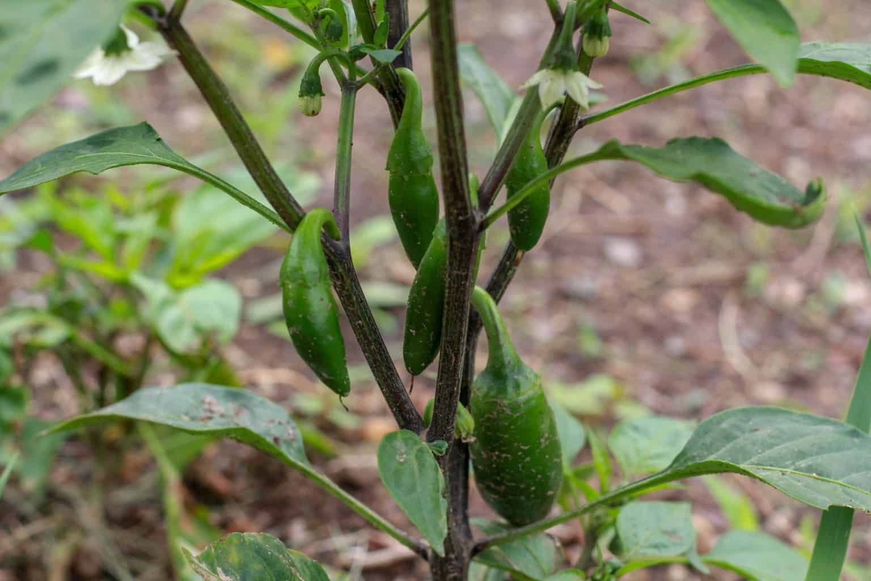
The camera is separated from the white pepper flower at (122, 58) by 39.2 cm.
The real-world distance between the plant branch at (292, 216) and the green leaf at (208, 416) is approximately 11.3 cm.
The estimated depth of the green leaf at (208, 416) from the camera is 46.4 cm.
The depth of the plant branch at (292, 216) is 38.6 cm.
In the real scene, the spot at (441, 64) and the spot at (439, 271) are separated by 7.8 cm, point to point.
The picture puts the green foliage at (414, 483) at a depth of 36.6 cm.
